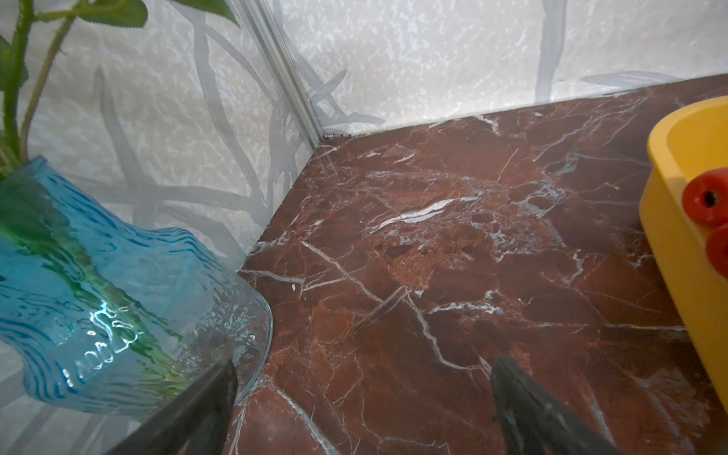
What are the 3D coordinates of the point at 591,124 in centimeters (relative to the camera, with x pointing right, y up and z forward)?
(25.9, 10.7, 28.8)

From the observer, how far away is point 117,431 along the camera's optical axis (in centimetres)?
24.1

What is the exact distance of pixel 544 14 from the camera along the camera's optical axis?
31.3cm

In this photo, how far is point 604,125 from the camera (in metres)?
0.282

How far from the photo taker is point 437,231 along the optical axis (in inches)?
10.44

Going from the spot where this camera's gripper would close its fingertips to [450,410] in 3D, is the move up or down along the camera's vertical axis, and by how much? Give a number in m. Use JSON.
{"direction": "down", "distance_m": 0.064}

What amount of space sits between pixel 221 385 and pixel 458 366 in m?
0.157

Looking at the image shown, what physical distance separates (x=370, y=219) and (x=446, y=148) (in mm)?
145

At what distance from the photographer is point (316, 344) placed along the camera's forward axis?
22.9 cm

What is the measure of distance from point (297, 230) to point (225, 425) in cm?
26.4

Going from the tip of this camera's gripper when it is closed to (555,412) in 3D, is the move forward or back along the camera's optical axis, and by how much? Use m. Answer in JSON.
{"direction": "back", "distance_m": 0.029}

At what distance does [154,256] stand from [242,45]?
1.142 feet

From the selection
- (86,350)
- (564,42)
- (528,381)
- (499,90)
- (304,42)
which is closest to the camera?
(528,381)

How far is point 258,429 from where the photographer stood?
200 millimetres

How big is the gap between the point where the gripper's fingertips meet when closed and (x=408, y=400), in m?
0.112

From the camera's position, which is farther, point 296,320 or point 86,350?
point 296,320

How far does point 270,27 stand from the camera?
0.402m

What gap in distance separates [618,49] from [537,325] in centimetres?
35.6

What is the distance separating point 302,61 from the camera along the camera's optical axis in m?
0.436

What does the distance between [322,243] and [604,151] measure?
313 mm

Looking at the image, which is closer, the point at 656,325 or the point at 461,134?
the point at 656,325

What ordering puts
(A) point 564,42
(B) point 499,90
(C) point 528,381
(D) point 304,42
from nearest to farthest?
(C) point 528,381
(A) point 564,42
(B) point 499,90
(D) point 304,42

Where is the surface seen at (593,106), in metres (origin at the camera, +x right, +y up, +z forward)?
(0.278, 0.134, 0.306)

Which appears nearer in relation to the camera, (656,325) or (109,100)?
(656,325)

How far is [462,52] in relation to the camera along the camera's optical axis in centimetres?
36.4

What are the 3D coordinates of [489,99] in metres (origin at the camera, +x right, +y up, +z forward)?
(0.197, 0.184, 0.394)

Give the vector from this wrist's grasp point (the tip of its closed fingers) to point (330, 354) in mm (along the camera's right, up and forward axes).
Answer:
(-27, -53, 125)
